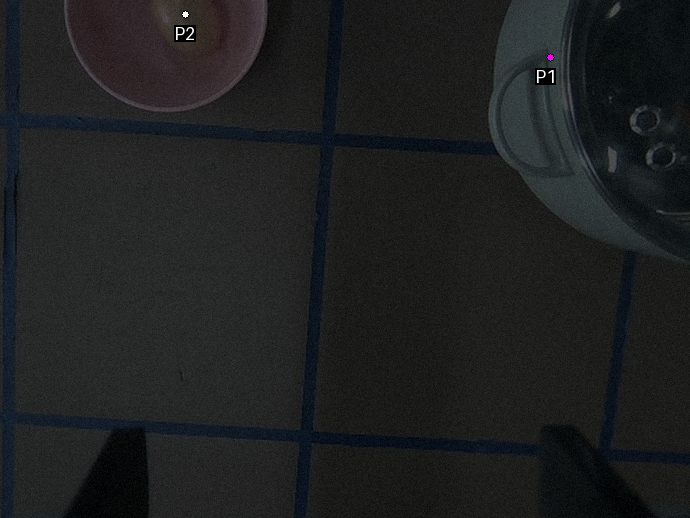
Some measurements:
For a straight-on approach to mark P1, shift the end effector 13 cm right and 12 cm up.
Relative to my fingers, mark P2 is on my left.
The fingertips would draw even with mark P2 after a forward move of 32 cm.
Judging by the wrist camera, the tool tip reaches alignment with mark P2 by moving up.
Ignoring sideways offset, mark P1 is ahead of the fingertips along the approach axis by 21 cm.
